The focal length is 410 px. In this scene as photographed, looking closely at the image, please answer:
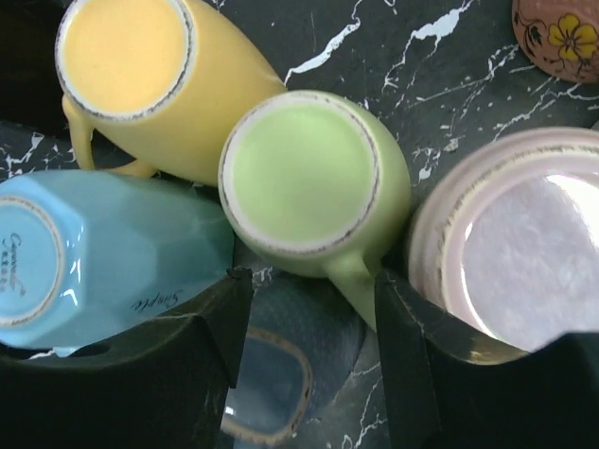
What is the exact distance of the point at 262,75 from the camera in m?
0.194

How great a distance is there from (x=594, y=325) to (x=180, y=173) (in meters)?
0.172

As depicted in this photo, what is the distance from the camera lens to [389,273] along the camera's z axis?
13.1 centimetres

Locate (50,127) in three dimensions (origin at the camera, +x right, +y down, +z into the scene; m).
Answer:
(-0.157, -0.062, 0.271)

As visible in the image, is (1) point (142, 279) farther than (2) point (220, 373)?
Yes

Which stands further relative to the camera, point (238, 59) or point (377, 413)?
point (377, 413)

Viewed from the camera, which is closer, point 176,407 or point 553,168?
point 176,407

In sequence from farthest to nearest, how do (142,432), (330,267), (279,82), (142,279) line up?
(279,82) > (142,279) > (330,267) > (142,432)

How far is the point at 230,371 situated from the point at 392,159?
8.7 cm

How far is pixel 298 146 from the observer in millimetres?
140

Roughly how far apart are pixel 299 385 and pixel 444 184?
0.092 metres

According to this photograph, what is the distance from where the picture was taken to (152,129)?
0.519ft

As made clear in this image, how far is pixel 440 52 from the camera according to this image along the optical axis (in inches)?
8.95

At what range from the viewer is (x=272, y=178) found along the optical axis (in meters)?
0.141

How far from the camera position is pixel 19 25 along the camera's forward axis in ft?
0.705

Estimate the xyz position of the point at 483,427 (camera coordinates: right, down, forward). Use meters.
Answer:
(0.024, 0.026, 0.051)

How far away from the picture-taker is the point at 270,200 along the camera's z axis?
5.55 inches

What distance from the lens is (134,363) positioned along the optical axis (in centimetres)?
6.6

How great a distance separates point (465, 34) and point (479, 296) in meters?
0.176

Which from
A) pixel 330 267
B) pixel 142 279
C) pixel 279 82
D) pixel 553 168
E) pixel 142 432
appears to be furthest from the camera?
pixel 279 82

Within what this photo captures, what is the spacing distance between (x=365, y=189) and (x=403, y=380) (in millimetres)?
65

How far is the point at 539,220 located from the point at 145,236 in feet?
0.470

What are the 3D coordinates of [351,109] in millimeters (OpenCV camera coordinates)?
(18, -39, 137)
